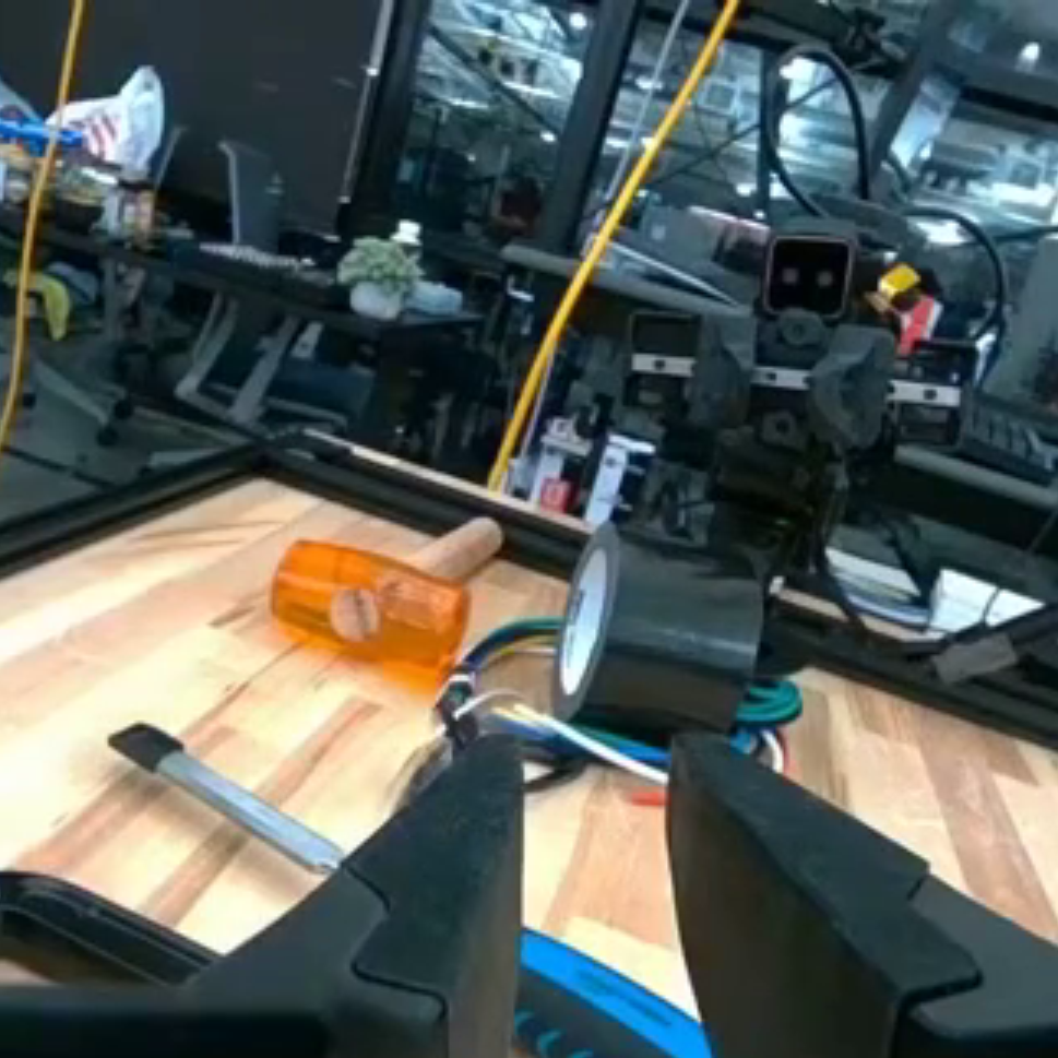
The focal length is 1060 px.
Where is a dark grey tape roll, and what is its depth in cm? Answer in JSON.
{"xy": [663, 610], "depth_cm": 50.8}
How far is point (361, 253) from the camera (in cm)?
206.5
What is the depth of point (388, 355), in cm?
239.8
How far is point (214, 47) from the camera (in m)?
3.441
